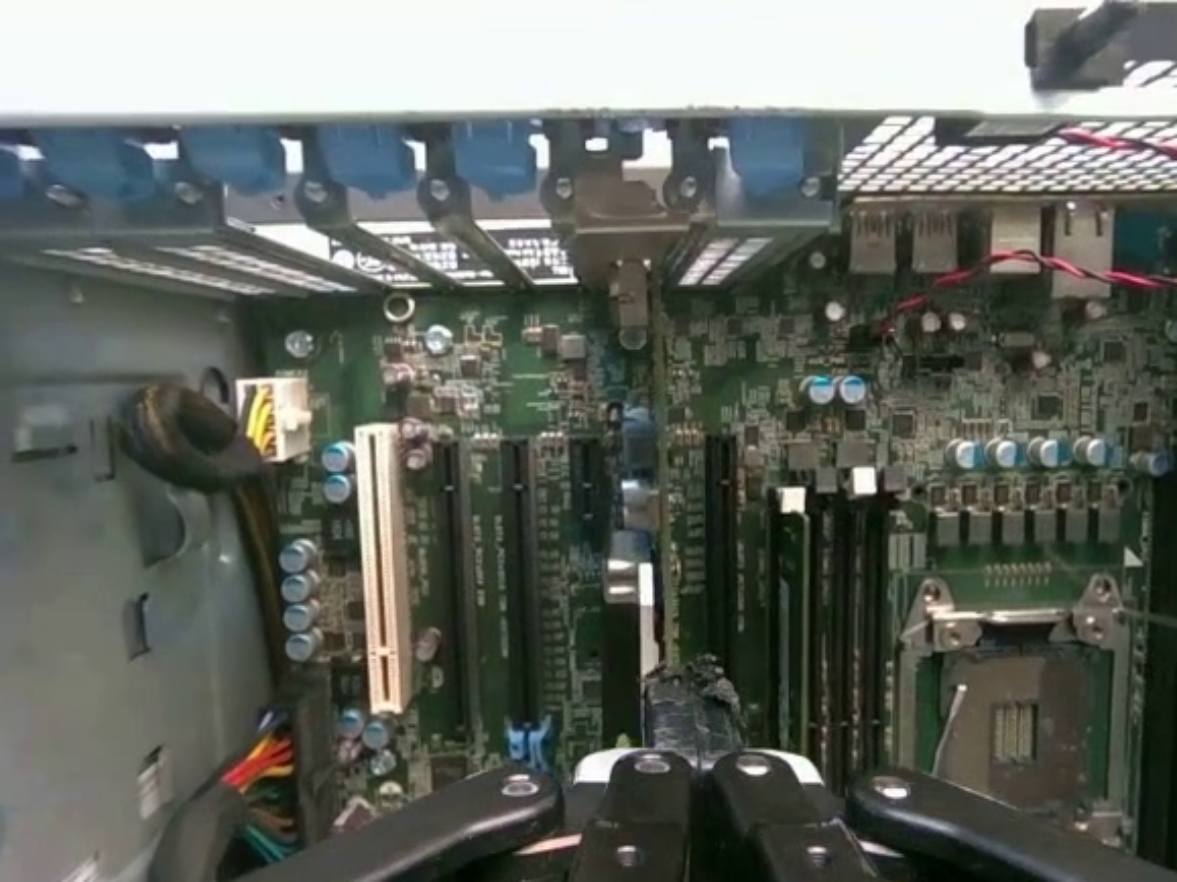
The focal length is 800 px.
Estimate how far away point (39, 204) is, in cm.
12.8
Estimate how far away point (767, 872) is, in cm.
8.3
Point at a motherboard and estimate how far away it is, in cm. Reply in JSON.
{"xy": [824, 486], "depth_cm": 23.2}
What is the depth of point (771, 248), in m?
0.161
